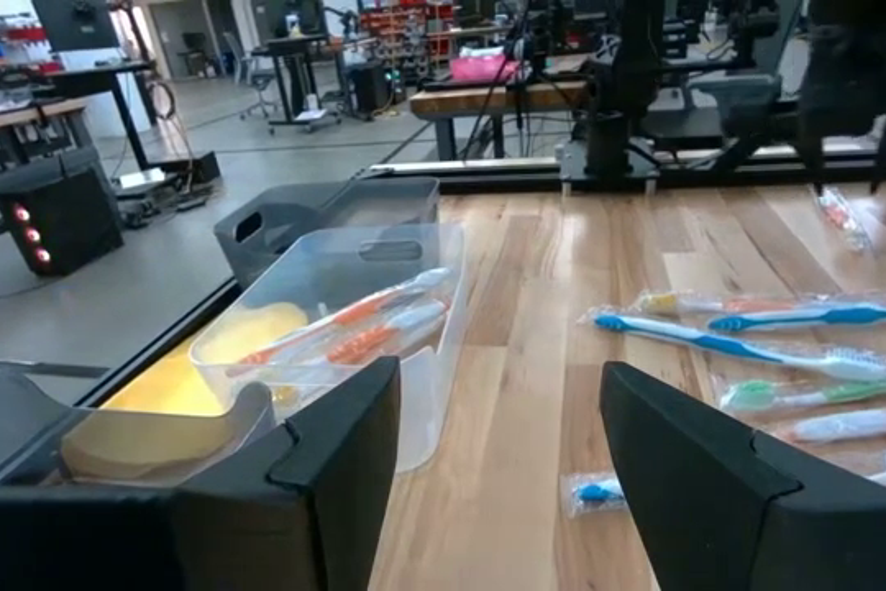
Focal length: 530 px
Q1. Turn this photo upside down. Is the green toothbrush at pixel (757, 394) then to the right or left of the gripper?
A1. Left

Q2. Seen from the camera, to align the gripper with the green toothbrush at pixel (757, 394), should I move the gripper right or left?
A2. Right

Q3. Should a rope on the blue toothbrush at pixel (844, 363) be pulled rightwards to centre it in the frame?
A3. No

